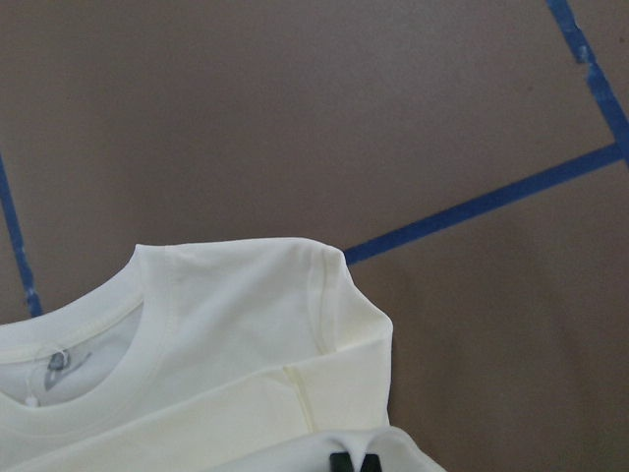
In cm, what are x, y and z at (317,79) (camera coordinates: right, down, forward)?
(0.1, -10.1, 29.7)

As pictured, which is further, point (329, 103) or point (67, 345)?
point (67, 345)

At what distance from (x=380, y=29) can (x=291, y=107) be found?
0.246 ft

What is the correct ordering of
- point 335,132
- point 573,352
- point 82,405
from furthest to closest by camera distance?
1. point 82,405
2. point 335,132
3. point 573,352

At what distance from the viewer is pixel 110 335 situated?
12.25 inches

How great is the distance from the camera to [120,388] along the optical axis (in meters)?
0.305

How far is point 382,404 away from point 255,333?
8.7cm

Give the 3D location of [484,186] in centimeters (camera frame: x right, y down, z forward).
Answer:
(9.9, -2.8, 26.7)

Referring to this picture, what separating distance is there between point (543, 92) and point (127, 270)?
288mm

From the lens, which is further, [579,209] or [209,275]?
[209,275]

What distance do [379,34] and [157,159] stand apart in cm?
17.2

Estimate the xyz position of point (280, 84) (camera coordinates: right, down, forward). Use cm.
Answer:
(-2.3, -10.0, 30.3)

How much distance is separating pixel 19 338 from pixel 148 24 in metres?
0.247

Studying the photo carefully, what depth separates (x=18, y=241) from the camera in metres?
0.340

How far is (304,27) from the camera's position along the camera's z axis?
302mm

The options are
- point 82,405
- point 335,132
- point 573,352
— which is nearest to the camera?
point 573,352

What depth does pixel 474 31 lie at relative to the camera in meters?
0.276

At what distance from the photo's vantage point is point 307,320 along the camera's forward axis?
272mm

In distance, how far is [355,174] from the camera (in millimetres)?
285

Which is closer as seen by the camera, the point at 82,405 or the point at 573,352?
the point at 573,352

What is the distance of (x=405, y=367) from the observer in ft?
0.877

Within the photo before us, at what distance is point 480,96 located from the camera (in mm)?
272

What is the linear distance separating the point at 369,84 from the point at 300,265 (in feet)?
0.404
